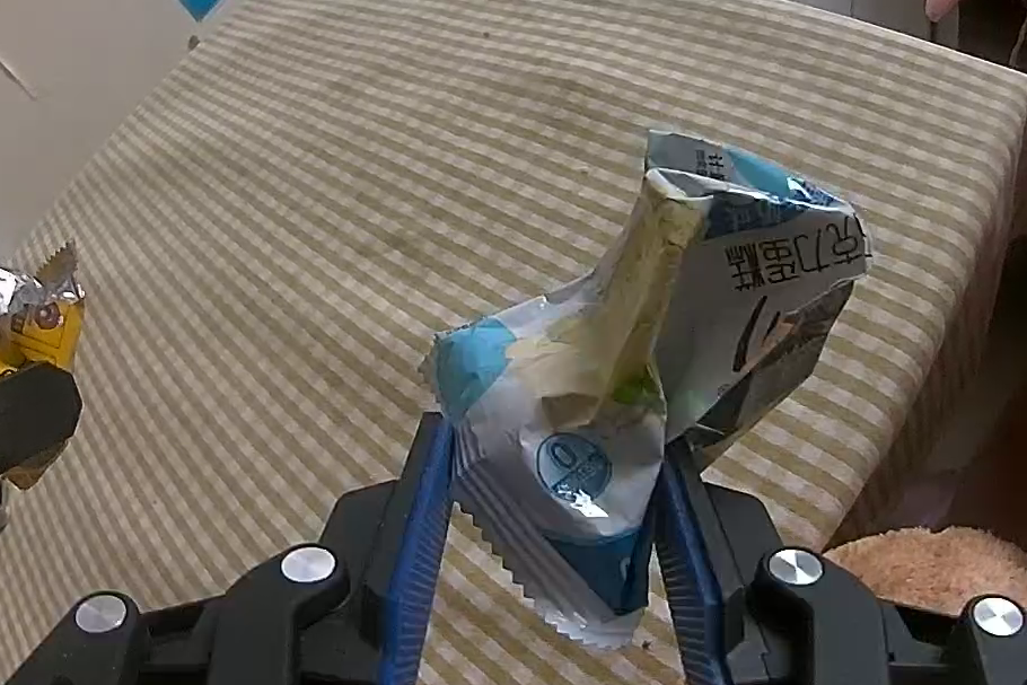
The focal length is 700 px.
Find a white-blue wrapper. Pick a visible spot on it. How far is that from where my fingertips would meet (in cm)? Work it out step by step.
Where the fingertips would meet: pixel (549, 458), depth ~ 12.9 cm
White-blue wrapper: pixel (708, 313), depth ~ 10.2 cm
Forward = object depth - fingertip depth = 10.2 - 12.9 = -2.7 cm
Right of the fingertips ~ 2.4 cm
Down from the fingertips ~ -3.0 cm
Total distance = sqrt(forward**2 + right**2 + down**2) = sqrt((-2.7)**2 + 2.4**2 + (-3.0)**2) = 4.7 cm
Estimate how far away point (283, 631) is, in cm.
6.5
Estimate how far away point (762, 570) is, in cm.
7.6
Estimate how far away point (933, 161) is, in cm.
22.9
